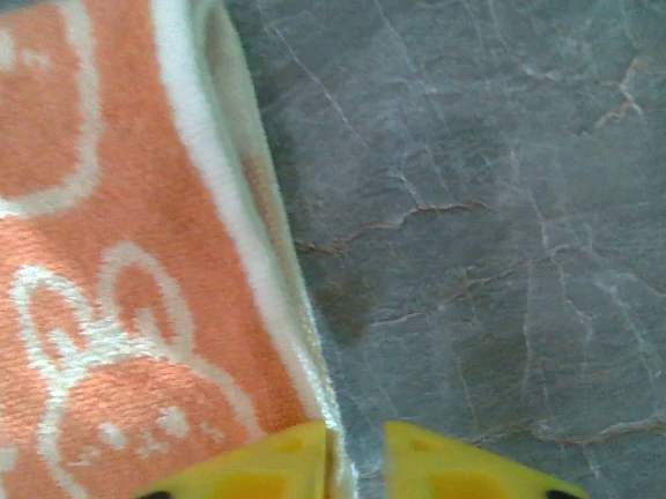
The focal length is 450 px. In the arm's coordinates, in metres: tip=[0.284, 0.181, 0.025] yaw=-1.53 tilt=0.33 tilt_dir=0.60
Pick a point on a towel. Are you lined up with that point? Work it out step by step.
Towel: at (149, 337)
Going straight down, the gripper lands at: (365, 421)
Error right in the image ≈ -0.045 m
Error up in the image ≈ 0.021 m
Image right, in the arm's axes = (cos(yaw), sin(yaw)) = (cos(-1.53), sin(-1.53)) = (0.041, -0.999)
Image up, in the arm's axes = (-sin(yaw), cos(yaw)) = (0.999, 0.041)
Move = error right × image right + error up × image up = -0.045 × (0.041, -0.999) + 0.021 × (0.999, 0.041) = (0.019, 0.046) m
New position = tip + move = (0.284, 0.181) + (0.019, 0.046) = (0.303, 0.227) m
Distance to move = √(0.019² + 0.046²) = 0.050 m
Lined up (within 0.02 m)? 0.050 ≥ 0.02, so no
